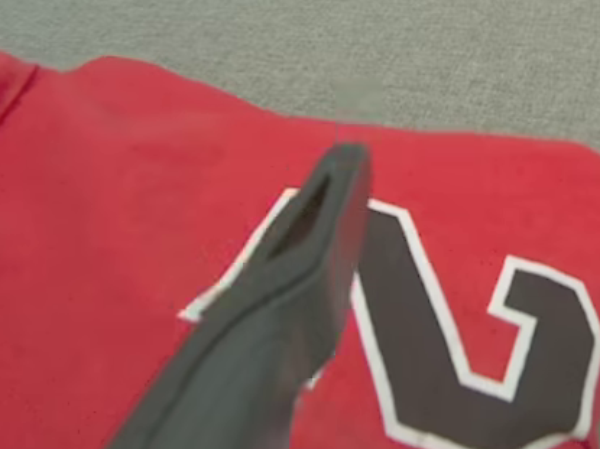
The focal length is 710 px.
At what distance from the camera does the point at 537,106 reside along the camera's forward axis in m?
0.201

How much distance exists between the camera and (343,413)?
0.450 ft

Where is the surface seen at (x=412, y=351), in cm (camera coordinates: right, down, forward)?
(2.1, 2.4, 13.9)

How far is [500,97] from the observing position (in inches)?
8.16

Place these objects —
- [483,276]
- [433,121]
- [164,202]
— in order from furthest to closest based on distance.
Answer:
[433,121], [164,202], [483,276]

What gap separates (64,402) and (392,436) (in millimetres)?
67

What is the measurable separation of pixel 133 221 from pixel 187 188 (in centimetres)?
1.4

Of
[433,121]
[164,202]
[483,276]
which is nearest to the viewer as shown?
[483,276]

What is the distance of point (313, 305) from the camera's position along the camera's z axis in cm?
8.7

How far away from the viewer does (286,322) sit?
83 millimetres

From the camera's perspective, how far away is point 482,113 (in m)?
0.206

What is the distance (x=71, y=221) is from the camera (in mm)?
190

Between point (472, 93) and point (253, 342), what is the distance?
154mm

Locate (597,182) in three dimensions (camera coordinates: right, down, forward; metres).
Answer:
(0.067, -0.009, 0.153)

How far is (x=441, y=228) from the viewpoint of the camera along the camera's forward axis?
153 millimetres

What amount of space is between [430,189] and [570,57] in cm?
8.5

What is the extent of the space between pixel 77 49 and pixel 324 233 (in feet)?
0.787

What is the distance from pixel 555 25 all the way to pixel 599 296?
0.121m

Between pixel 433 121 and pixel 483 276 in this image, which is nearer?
pixel 483 276

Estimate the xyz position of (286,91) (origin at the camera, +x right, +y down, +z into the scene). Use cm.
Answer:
(-0.4, -4.4, 24.2)

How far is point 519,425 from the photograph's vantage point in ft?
0.416
